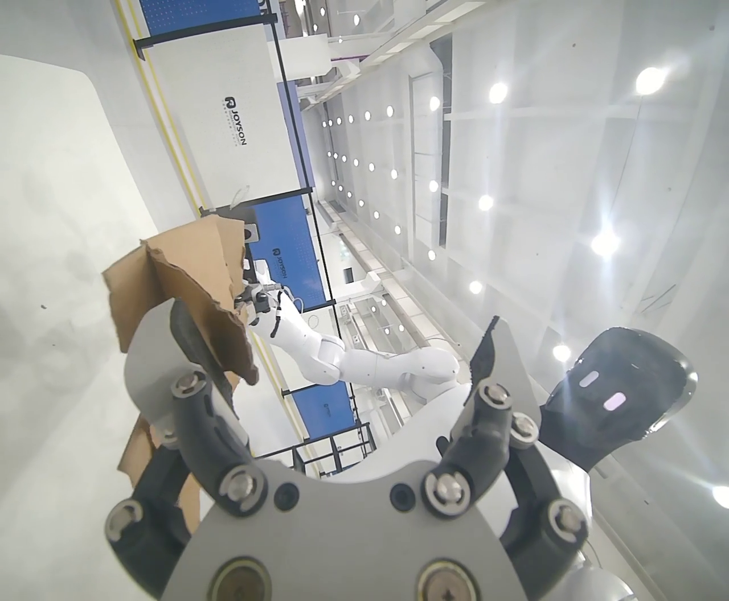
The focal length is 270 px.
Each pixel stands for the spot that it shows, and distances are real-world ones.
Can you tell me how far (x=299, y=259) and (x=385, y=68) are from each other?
5265 millimetres

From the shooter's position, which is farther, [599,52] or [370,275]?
[370,275]

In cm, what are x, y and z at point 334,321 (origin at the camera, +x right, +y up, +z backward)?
(-21.3, -23.7, -403.1)

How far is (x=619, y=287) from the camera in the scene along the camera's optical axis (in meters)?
3.25

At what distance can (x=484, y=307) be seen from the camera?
5.22 metres

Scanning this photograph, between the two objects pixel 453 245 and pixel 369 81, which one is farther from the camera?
pixel 369 81

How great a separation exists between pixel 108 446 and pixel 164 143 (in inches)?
110.77

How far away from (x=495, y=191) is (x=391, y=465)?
16.354ft

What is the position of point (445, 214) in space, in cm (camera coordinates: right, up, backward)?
(202.6, 189.6, -563.1)

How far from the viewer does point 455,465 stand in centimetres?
6.6

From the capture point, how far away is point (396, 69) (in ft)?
17.62

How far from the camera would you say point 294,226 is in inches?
121.27

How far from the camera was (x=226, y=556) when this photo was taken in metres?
0.05

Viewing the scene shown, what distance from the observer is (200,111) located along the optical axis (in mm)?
2338

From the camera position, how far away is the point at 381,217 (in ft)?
24.60

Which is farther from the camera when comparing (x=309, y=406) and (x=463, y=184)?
(x=463, y=184)

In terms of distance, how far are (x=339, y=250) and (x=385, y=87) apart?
392.5 cm
